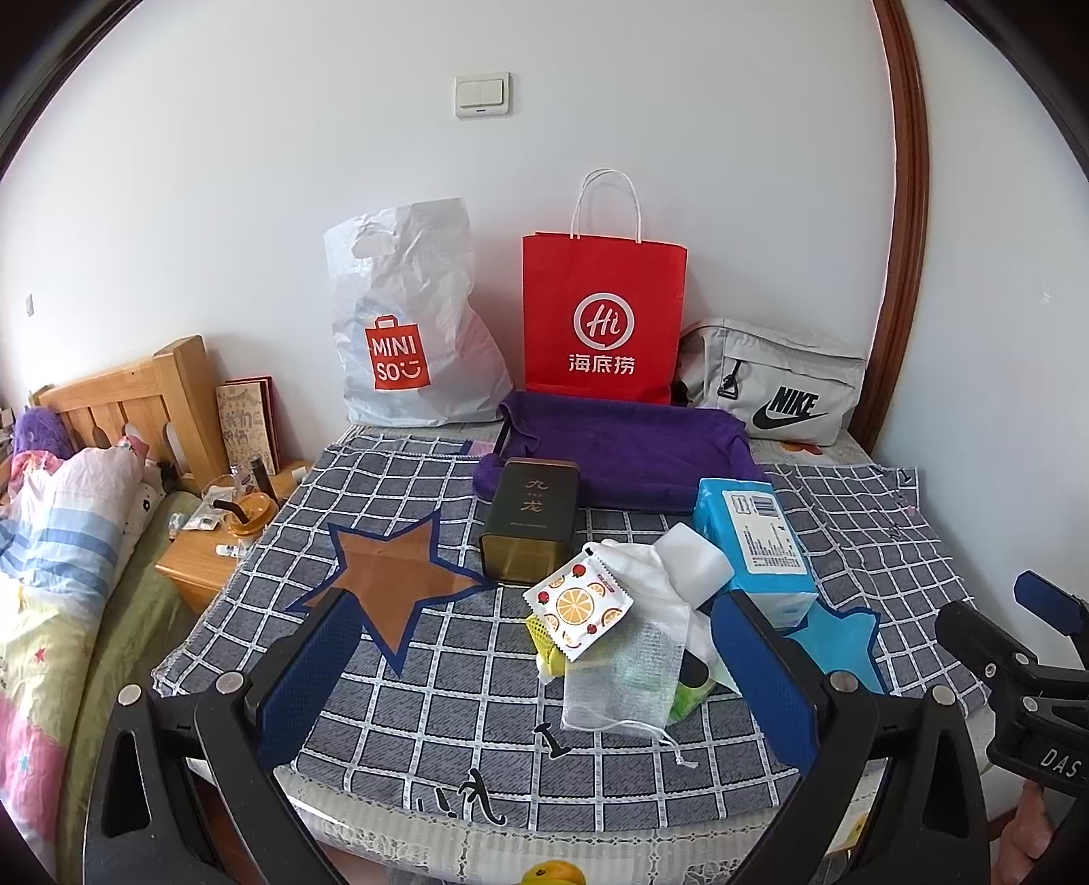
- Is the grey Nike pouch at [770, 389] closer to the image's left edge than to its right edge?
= no
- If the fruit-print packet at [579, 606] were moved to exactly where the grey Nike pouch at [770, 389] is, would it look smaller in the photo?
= yes
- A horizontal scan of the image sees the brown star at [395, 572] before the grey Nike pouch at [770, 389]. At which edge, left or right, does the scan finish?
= right
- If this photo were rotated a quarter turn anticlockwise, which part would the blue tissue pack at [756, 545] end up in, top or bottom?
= top
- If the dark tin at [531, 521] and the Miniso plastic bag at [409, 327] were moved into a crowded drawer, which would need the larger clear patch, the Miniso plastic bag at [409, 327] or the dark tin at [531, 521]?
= the Miniso plastic bag
